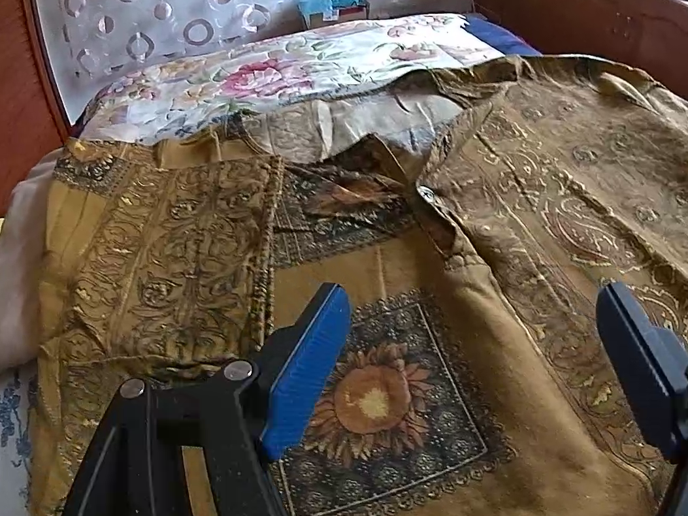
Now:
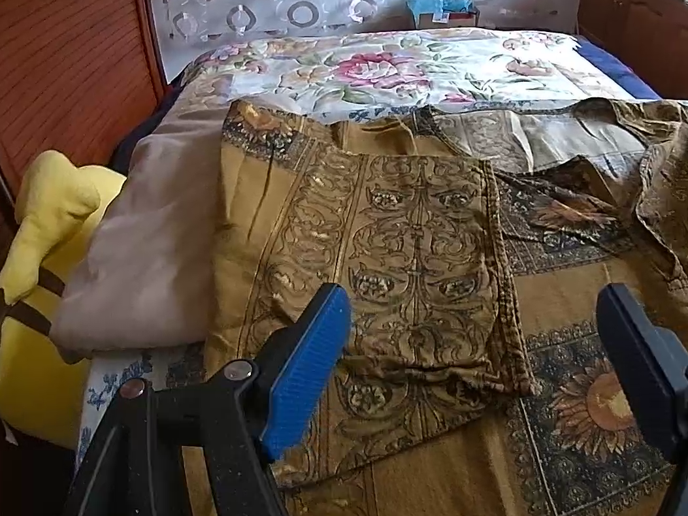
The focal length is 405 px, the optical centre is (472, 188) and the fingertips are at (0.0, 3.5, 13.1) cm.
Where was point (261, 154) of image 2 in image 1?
[82, 185]
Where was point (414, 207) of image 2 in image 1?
[204, 212]
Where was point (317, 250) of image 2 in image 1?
[116, 265]
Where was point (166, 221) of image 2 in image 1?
[20, 257]
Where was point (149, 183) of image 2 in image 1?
[13, 227]
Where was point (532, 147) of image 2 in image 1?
[333, 134]
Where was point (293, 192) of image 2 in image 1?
[104, 215]
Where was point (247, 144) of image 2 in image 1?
[72, 177]
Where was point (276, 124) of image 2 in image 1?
[99, 154]
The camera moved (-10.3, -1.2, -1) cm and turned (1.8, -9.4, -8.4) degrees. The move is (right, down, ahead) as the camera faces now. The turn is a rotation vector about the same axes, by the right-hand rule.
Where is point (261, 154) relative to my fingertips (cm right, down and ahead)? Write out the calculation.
Same point in image 1: (82, 185)
Lens distortion: too large to triangulate
Estimated depth ≈ 23.7 cm
Right of the camera ≈ -13.7 cm
Down from the camera ≈ -2.2 cm
From the fingertips = (right, down, depth) - fingertips = (-13.7, -2.2, 23.7) - (0.0, 3.5, 13.1) = (-13.7, -5.7, 10.6) cm
If I closed now, would that point be between the fingertips? no
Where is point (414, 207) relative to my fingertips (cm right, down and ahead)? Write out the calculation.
Same point in image 1: (204, 212)
Lens distortion: too large to triangulate
Estimated depth ≈ 26.3 cm
Right of the camera = (x - centre x) × depth / focal length = (414 - 472) × 26.3 / 405 = -3.8 cm
Down from the camera = (y - centre y) × depth / focal length = (207 - 188) × 26.3 / 405 = 1.2 cm
From the fingertips = (right, down, depth) - fingertips = (-3.8, 1.2, 26.3) - (0.0, 3.5, 13.1) = (-3.8, -2.3, 13.2) cm
If I closed now, would that point be between the fingertips? no
